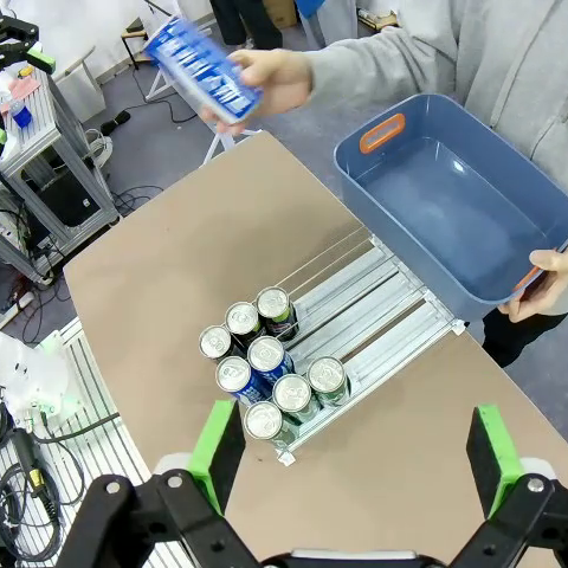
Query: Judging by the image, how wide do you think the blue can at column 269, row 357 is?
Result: About 5.0 centimetres.
